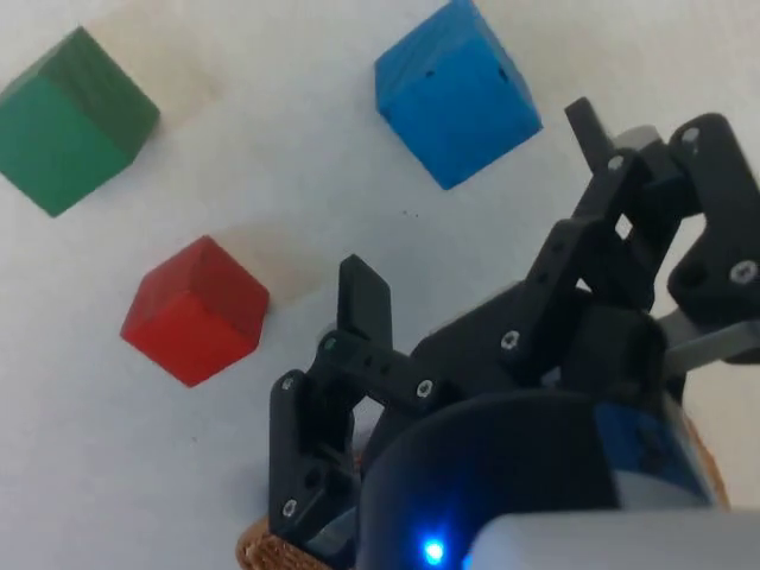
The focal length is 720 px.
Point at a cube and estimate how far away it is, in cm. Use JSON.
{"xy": [453, 94], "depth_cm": 28.2}
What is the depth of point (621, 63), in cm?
32.6
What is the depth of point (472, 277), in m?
0.402
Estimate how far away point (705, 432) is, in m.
0.486
